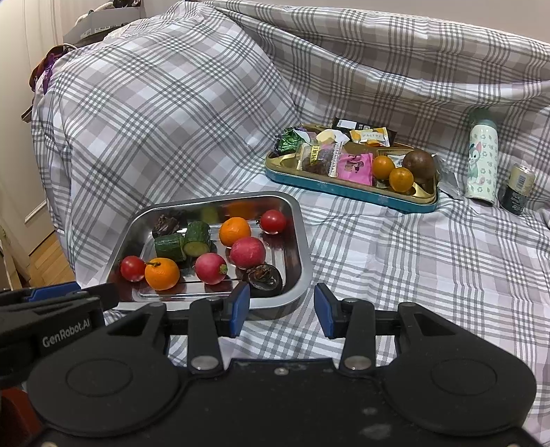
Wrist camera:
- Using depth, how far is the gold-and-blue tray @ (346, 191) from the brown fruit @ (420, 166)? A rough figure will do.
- 13 cm
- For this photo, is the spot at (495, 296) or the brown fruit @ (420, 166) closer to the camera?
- The spot at (495, 296)
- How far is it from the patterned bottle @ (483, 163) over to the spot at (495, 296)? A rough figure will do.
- 25 cm
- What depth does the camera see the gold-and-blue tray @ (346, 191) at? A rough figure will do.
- 39 cm
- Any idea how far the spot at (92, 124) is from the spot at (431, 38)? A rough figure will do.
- 58 cm
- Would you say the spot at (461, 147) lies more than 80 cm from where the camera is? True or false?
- False
